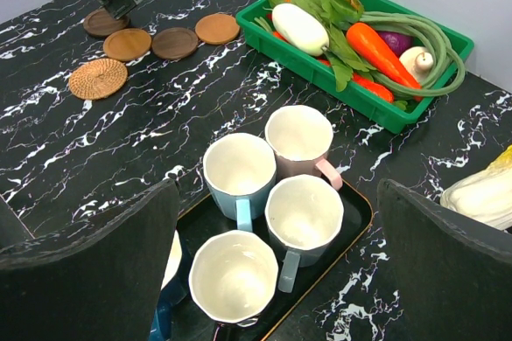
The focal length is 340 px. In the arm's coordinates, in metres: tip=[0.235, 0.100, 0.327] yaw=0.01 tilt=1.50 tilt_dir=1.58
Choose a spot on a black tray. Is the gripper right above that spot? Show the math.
Black tray: at (203, 222)
Where the gripper would land: (274, 296)
Offset right in the picture ≈ -0.095 m
Offset up in the picture ≈ 0.117 m
Picture right, in the arm's axes = (cos(yaw), sin(yaw)) = (cos(0.01), sin(0.01)) = (1.000, 0.010)
Picture up, in the arm's axes = (-sin(yaw), cos(yaw)) = (-0.010, 1.000)
Move = offset right × picture right + offset up × picture up = -0.095 × (1.000, 0.010) + 0.117 × (-0.010, 1.000) = (-0.096, 0.116) m
Target = tip + move = (0.235, 0.100) + (-0.096, 0.116) = (0.139, 0.216) m
Distance to move = √((-0.096)² + 0.116²) = 0.151 m
Lined up (within 0.02 m)? 0.151 ≥ 0.02, so no
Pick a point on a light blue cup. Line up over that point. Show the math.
Light blue cup: at (238, 163)
Where the gripper would land: (274, 296)
Offset right in the picture ≈ -0.044 m
Offset up in the picture ≈ 0.155 m
Picture right, in the arm's axes = (cos(yaw), sin(yaw)) = (cos(0.01), sin(0.01)) = (1.000, 0.010)
Picture up, in the arm's axes = (-sin(yaw), cos(yaw)) = (-0.010, 1.000)
Move = offset right × picture right + offset up × picture up = -0.044 × (1.000, 0.010) + 0.155 × (-0.010, 1.000) = (-0.046, 0.155) m
Target = tip + move = (0.235, 0.100) + (-0.046, 0.155) = (0.189, 0.255) m
Distance to move = √((-0.046)² + 0.155²) = 0.162 m
Lined up to begin with (within 0.02 m)? 0.162 ≥ 0.02, so no
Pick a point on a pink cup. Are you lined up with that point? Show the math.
Pink cup: at (298, 132)
Where the gripper would land: (274, 296)
Offset right in the picture ≈ 0.030 m
Offset up in the picture ≈ 0.200 m
Picture right, in the arm's axes = (cos(yaw), sin(yaw)) = (cos(0.01), sin(0.01)) = (1.000, 0.010)
Picture up, in the arm's axes = (-sin(yaw), cos(yaw)) = (-0.010, 1.000)
Move = offset right × picture right + offset up × picture up = 0.030 × (1.000, 0.010) + 0.200 × (-0.010, 1.000) = (0.028, 0.200) m
Target = tip + move = (0.235, 0.100) + (0.028, 0.200) = (0.263, 0.300) m
Distance to move = √(0.028² + 0.200²) = 0.202 m
Lined up (within 0.02 m)? 0.202 ≥ 0.02, so no
